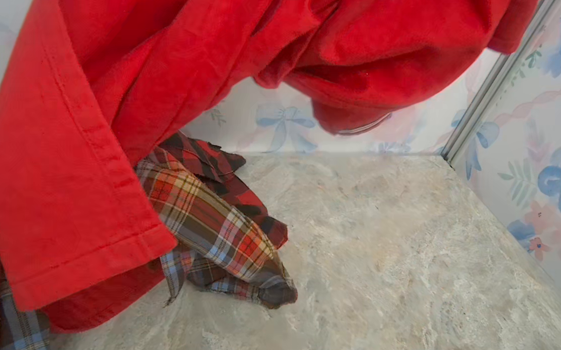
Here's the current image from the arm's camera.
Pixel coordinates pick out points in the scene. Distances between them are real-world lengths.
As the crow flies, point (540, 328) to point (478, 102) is 0.516 metres.
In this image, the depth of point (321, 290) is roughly 0.494 metres.
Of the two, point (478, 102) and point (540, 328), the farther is point (478, 102).
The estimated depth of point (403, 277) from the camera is 0.544 metres.
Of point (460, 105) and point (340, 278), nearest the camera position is point (340, 278).
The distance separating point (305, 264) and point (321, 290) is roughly 0.047 metres.
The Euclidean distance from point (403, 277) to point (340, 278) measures 0.115 metres.
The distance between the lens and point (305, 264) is 0.523 metres.
